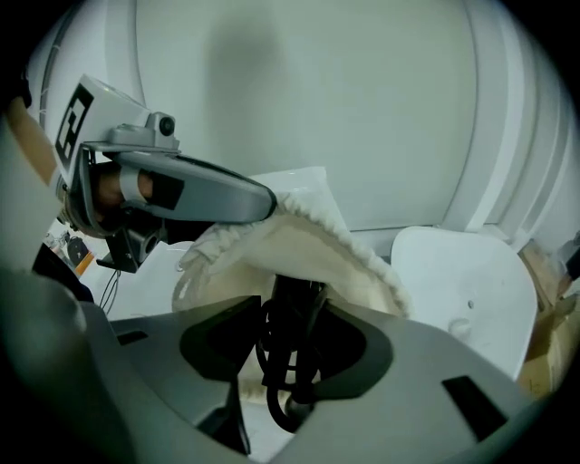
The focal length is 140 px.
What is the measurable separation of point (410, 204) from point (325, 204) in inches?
23.01

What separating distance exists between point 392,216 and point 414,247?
24.1 cm

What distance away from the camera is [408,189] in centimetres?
51.0

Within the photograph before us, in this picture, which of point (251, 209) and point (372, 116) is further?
point (372, 116)

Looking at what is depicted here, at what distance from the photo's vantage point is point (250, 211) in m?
0.091

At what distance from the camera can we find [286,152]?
1.535 feet

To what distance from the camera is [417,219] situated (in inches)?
23.97

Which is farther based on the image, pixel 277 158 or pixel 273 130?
pixel 277 158

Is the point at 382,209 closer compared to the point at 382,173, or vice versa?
the point at 382,173

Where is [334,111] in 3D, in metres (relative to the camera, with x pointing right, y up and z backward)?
(0.151, 0.398, -0.361)

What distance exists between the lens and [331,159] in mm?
474

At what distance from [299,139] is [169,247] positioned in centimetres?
67.4

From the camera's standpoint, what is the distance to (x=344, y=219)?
0.646 metres

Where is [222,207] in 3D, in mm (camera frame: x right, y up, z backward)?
(-42, 15, -80)

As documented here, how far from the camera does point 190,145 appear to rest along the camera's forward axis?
45.0 centimetres

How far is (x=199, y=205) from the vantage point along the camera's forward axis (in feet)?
0.242

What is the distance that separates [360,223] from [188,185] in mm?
724

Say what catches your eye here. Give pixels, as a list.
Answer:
- bag [308, 240]
